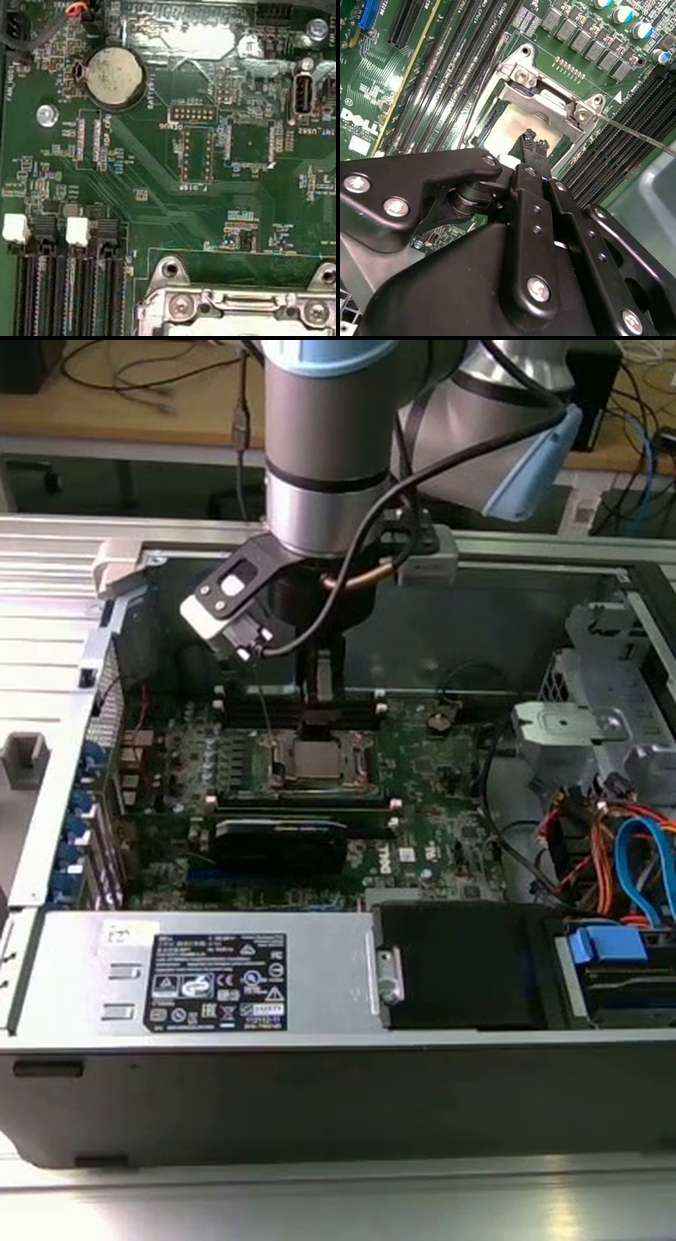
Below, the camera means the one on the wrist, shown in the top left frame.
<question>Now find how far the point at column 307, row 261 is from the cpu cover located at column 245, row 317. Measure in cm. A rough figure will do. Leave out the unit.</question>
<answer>3</answer>
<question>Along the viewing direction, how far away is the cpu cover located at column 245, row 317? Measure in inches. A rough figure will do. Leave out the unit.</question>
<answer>7</answer>
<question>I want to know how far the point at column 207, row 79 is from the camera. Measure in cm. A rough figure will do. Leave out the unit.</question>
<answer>20</answer>
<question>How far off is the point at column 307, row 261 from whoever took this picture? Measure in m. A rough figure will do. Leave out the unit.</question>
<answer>0.19</answer>
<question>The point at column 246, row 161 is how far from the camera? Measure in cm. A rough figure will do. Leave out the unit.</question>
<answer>20</answer>
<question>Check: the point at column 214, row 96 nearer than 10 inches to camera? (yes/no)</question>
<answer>yes</answer>
